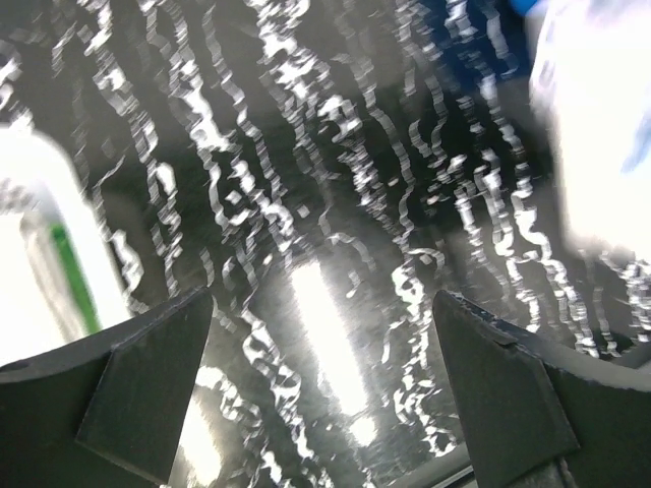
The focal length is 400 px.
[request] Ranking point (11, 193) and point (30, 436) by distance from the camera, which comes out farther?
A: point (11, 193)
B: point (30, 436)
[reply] A
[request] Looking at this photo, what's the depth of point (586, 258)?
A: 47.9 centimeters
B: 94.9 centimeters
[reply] A
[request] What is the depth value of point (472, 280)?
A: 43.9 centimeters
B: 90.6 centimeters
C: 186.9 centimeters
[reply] A
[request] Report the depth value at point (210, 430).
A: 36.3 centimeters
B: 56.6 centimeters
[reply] A
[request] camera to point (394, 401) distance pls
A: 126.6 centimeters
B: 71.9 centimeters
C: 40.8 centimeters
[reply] C
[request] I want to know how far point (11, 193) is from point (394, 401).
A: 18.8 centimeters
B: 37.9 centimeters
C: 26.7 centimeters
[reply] B
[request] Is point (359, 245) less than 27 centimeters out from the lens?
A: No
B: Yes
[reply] A
